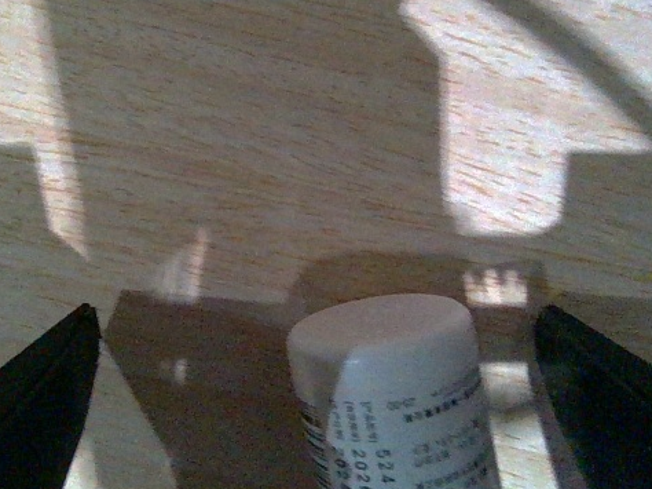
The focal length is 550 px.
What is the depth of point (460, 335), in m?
0.08
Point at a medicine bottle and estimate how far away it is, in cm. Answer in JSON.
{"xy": [396, 419], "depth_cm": 7.9}
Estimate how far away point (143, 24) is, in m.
0.10
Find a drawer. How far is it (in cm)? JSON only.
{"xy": [244, 73], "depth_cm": 10.2}
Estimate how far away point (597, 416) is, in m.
0.09
